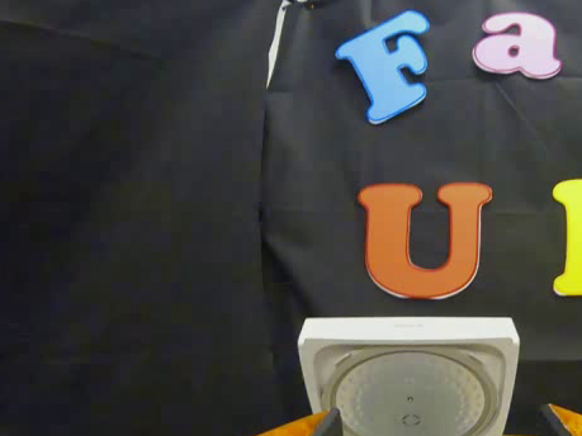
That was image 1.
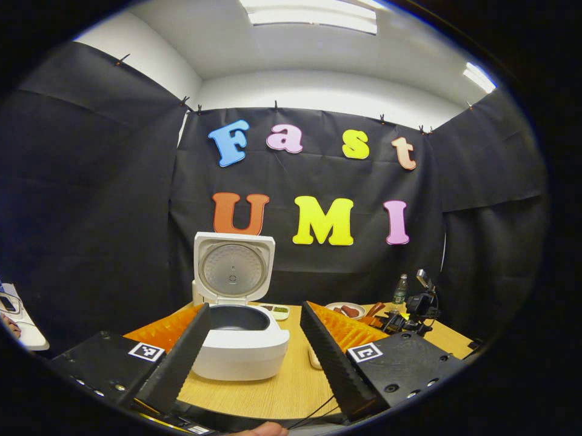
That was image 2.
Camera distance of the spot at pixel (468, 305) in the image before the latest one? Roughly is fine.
76 cm

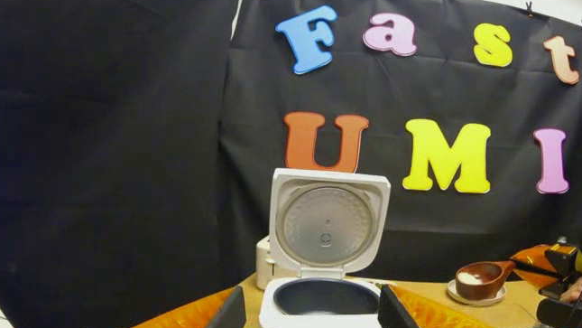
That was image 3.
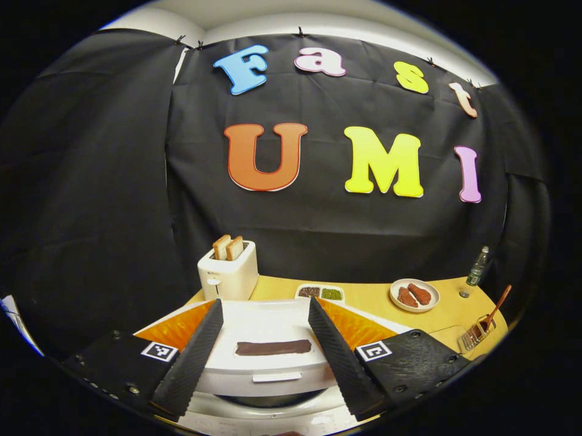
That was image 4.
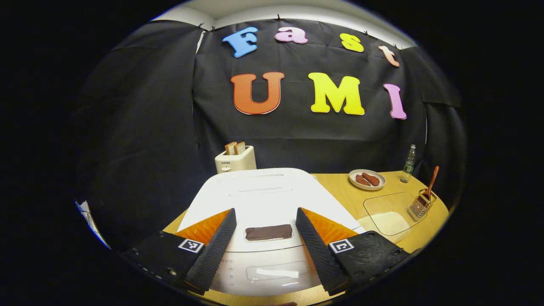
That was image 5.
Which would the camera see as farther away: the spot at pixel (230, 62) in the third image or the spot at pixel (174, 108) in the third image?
the spot at pixel (230, 62) in the third image

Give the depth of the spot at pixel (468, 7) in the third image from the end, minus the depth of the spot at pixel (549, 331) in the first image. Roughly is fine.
21 cm

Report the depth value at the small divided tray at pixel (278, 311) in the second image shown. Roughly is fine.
75 cm

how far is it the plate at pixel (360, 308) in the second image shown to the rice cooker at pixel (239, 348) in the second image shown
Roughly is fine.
66 cm

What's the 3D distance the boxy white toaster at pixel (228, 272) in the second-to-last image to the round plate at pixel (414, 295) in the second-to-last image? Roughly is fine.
57 cm

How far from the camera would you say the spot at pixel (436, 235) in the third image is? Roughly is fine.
86 cm

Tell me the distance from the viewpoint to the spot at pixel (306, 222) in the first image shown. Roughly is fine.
96 cm

